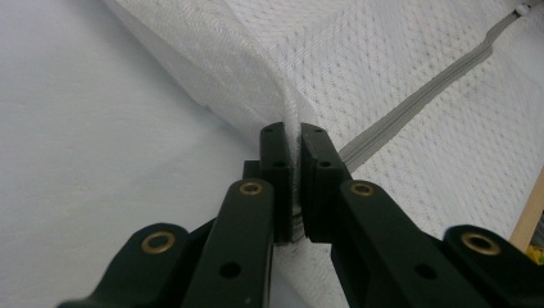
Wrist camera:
### The zipper seen at (412, 96) closer than 0.4 m to the lens? (yes/no)
yes

### Distance from camera: which is greater, the point at (307, 44) or the point at (162, 167)?
the point at (307, 44)

### Distance, the zipper seen at (412, 96) to the point at (234, 234)? (in meters)
about 0.18 m

### Next: depth of the point at (430, 176) minus depth of the point at (234, 234). (in meters)
about 0.11 m

### In this picture, how far from the camera is the point at (506, 107)? (in meters)
about 0.22 m

